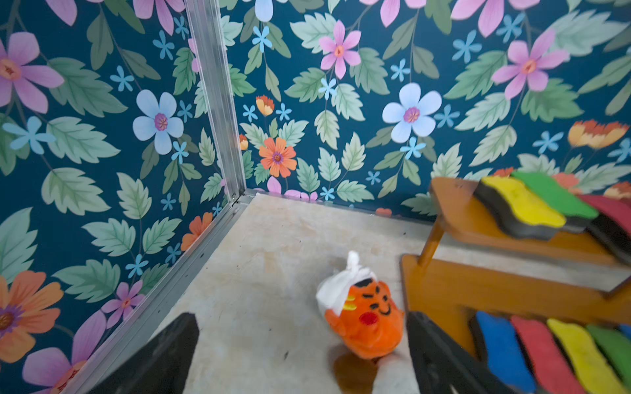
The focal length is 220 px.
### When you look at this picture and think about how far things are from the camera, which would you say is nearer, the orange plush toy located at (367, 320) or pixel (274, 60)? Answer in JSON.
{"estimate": "orange plush toy located at (367, 320)"}

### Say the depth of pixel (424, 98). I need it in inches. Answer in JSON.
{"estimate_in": 13.6}

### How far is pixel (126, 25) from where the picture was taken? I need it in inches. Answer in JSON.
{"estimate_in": 11.4}

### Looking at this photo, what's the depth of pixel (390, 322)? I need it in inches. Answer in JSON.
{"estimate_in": 9.1}

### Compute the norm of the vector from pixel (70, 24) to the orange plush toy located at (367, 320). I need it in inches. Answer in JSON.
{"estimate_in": 17.1}

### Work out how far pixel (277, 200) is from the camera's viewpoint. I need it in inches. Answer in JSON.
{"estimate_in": 19.5}

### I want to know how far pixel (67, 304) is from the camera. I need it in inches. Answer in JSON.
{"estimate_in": 10.7}

